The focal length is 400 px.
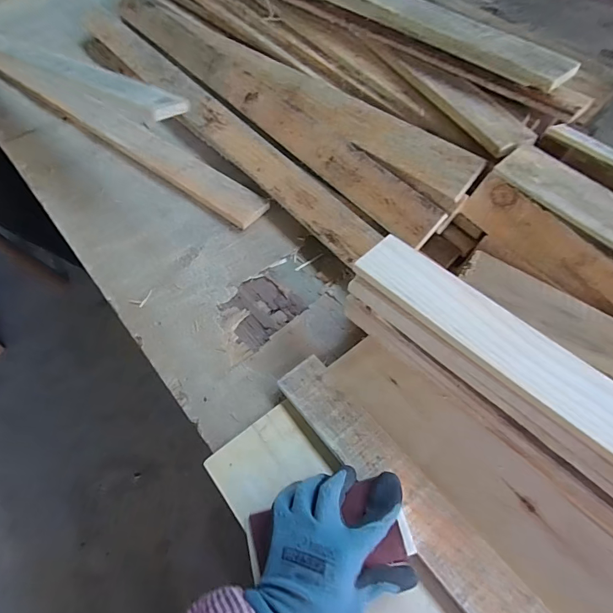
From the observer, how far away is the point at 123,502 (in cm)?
100.8

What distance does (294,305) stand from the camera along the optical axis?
21.98 inches

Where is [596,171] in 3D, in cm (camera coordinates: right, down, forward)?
(36.2, -16.9, 51.8)

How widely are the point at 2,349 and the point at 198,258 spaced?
3.355 feet

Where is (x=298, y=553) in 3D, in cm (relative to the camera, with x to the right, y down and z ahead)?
(-0.7, 21.0, 33.2)

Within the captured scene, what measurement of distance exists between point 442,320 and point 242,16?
0.743 m

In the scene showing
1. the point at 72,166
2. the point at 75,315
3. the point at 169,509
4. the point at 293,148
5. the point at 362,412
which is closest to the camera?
the point at 362,412

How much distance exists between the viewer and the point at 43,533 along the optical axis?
0.978 meters

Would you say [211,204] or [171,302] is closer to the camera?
[171,302]

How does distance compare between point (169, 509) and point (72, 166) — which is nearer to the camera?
point (72, 166)

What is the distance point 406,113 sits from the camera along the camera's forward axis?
1.972 feet

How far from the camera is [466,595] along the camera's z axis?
35.9 centimetres

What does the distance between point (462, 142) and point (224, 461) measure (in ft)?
1.643

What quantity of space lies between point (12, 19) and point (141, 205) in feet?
2.660

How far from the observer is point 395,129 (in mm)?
576

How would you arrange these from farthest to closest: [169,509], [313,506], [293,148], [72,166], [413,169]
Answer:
[169,509] → [72,166] → [293,148] → [413,169] → [313,506]

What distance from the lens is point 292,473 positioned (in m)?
0.433

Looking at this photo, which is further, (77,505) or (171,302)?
(77,505)

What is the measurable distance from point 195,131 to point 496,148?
1.647 feet

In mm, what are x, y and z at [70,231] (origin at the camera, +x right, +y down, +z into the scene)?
(-381, -120, 637)

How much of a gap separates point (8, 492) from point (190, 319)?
93.3 cm

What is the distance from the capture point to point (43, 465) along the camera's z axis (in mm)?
1074

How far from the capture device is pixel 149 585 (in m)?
0.890
